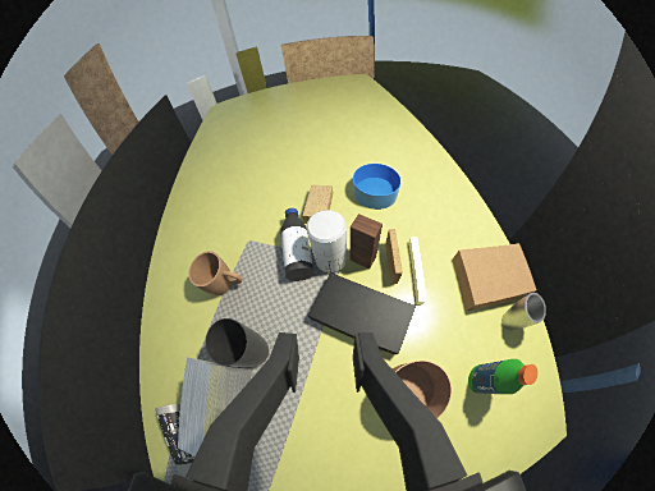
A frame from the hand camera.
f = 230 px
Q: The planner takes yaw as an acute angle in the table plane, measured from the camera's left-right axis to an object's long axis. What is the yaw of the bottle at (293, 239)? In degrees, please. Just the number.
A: 79
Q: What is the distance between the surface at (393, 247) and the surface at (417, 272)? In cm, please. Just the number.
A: 7.2
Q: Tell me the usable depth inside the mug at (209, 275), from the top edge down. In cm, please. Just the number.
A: 6.3
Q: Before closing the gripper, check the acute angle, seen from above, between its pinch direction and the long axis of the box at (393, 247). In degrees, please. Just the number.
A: 89
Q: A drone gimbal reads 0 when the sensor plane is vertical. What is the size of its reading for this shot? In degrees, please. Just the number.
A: 58
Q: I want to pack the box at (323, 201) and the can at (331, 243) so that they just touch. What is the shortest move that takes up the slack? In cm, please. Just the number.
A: 5.7
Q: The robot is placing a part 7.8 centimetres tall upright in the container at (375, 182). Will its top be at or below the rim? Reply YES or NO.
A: NO
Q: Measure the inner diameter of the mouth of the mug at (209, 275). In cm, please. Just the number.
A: 7.1
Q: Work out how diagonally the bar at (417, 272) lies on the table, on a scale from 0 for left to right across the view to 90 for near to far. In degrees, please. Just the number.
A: 87
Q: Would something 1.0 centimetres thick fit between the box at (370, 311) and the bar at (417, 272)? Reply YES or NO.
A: YES
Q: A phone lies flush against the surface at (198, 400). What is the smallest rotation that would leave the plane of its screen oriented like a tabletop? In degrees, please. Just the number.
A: 0
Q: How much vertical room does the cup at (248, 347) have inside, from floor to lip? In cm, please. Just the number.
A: 10.8
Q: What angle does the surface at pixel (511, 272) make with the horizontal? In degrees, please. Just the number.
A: 0
